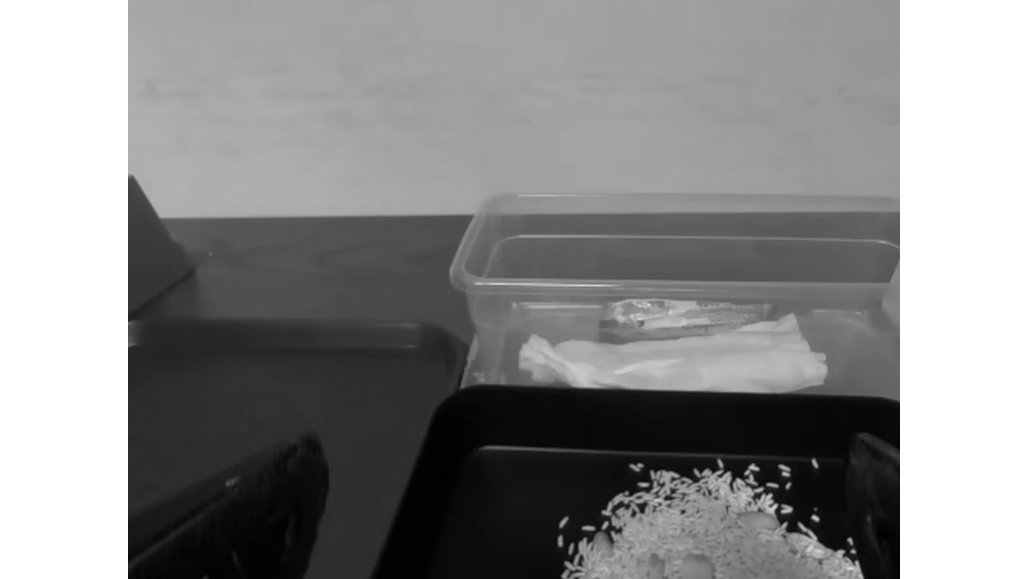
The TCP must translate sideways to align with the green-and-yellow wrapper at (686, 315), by 8 cm right.
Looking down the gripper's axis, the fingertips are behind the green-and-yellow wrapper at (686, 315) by 27 cm.
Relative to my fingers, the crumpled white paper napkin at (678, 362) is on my right.
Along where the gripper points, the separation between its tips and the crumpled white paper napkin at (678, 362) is 22 cm.
